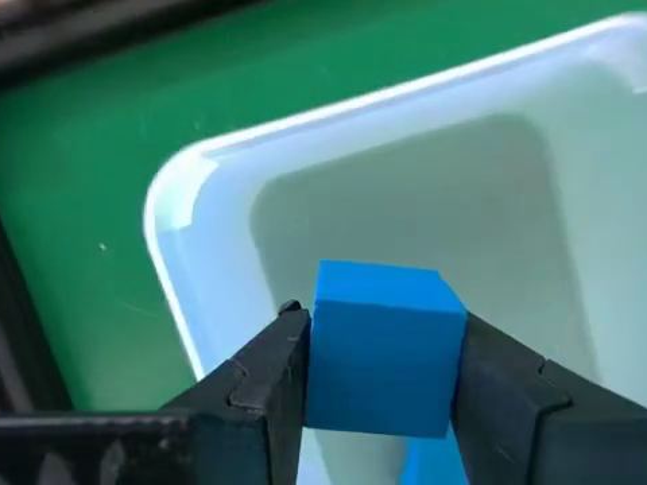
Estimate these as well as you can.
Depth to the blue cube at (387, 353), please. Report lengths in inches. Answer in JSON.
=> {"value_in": 3.3}
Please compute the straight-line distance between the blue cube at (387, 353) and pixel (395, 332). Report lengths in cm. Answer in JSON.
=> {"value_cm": 0.5}
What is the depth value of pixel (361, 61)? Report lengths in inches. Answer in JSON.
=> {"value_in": 6.2}
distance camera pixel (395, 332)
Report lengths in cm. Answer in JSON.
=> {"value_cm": 8.3}
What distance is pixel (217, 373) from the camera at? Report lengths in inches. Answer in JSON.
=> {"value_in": 2.7}
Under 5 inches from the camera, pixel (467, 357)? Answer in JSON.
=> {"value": true}
